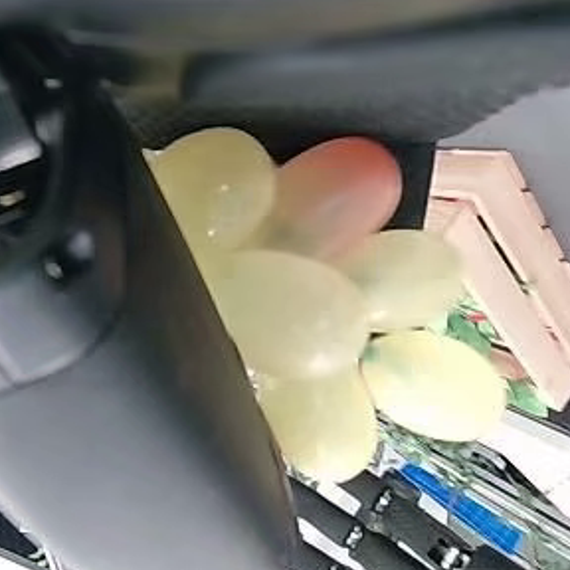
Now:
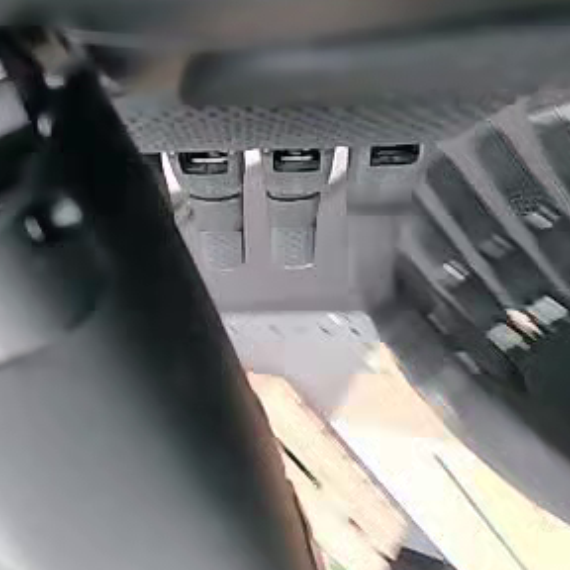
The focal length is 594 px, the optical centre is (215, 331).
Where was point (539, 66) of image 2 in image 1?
on the gripper
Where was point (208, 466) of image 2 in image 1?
on the gripper
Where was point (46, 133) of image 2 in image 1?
on the gripper
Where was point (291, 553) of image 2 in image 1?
on the gripper
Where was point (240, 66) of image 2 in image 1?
on the gripper
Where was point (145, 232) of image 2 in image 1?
on the gripper
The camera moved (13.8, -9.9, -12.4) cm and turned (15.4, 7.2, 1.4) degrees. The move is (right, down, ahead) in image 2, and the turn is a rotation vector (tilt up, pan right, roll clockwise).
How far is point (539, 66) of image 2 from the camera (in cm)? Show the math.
Same point in image 1: it moves with the camera, so can't triangulate
Estimated depth ≈ 6.2 cm
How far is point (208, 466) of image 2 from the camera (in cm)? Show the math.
Same point in image 1: it moves with the camera, so can't triangulate
Estimated depth ≈ 6.8 cm
